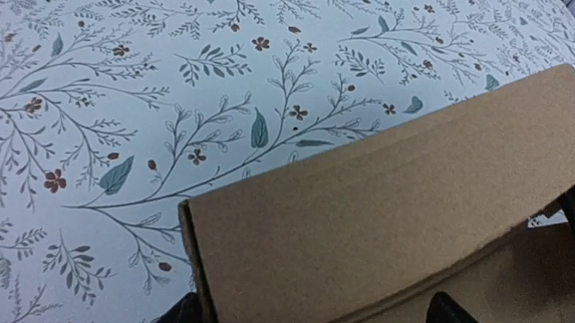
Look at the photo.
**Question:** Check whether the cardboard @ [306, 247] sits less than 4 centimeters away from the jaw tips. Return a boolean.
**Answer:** true

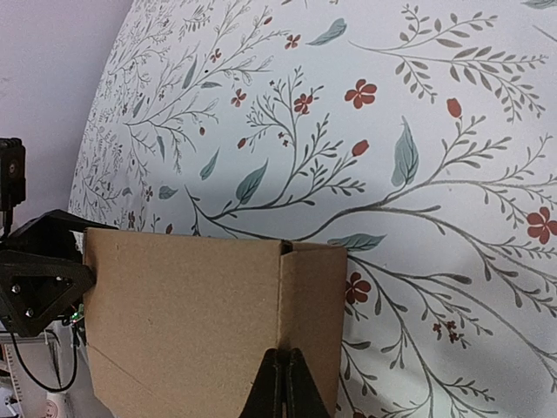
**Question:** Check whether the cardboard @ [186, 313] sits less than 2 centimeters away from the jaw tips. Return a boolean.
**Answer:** false

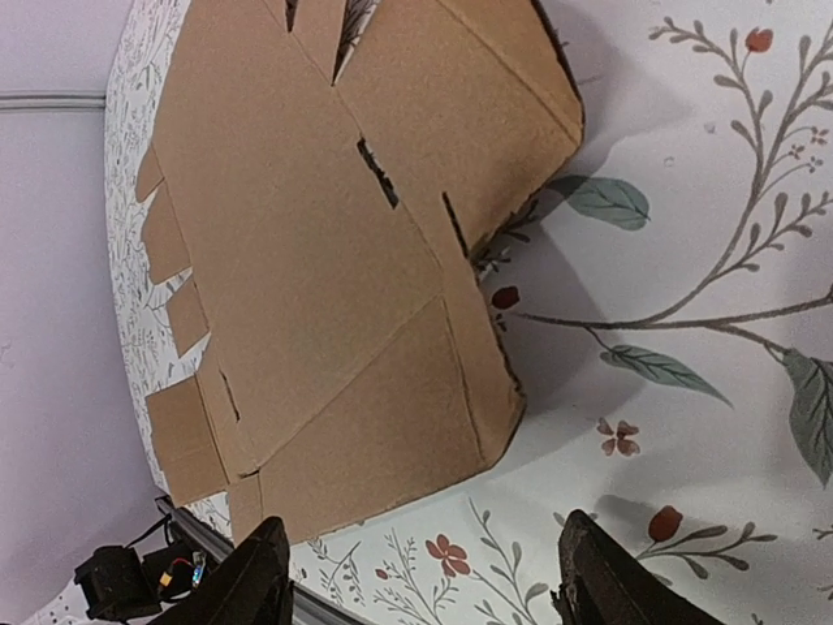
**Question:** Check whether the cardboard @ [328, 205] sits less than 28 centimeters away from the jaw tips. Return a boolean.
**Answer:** true

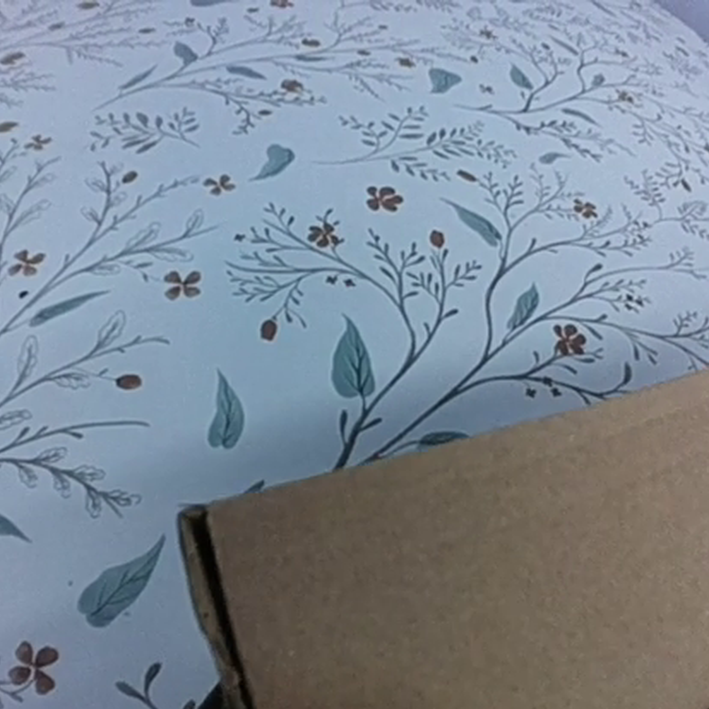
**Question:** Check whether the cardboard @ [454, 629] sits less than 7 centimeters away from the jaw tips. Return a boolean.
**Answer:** true

